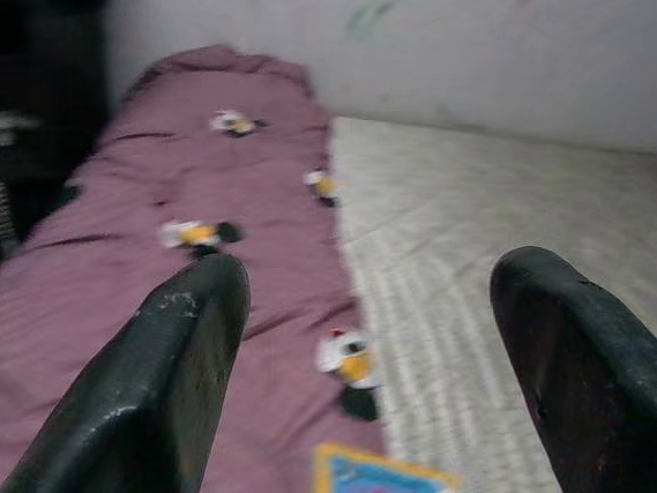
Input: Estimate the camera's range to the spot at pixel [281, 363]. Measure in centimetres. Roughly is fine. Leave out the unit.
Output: 53
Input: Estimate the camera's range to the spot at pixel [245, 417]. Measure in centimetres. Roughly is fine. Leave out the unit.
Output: 46
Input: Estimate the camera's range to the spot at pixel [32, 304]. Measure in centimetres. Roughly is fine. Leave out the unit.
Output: 54
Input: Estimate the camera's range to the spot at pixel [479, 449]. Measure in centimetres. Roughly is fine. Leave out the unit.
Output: 50
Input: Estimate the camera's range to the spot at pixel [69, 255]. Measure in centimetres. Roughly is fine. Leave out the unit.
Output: 63
